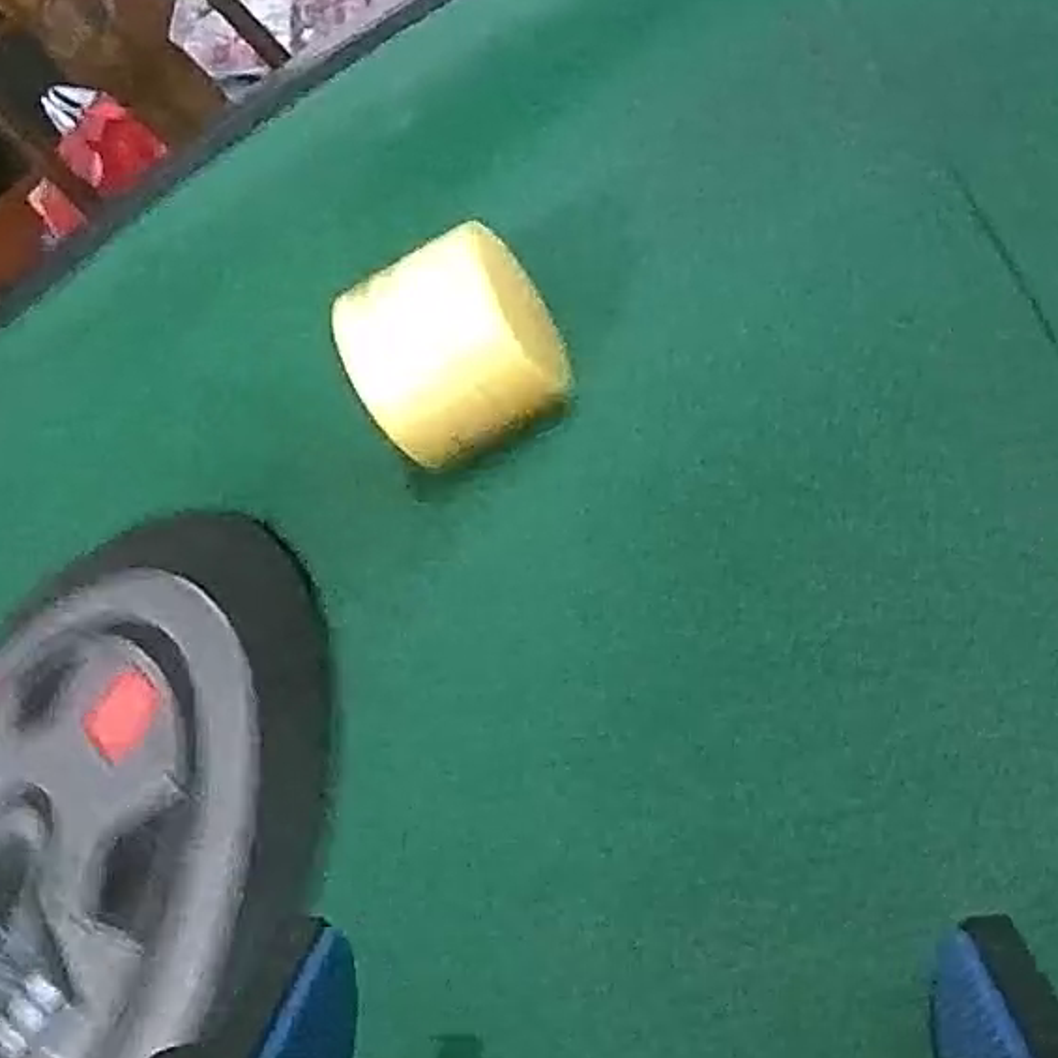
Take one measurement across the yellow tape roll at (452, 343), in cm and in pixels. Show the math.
Physical size ≈ 4.2 cm
Edge pixels: (399, 261), (504, 442)
Apparent size = √((504 - 399)² + (442 - 261)²) = 209 px
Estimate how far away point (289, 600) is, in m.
0.240
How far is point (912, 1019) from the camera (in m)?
0.128
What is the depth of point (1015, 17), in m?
0.232
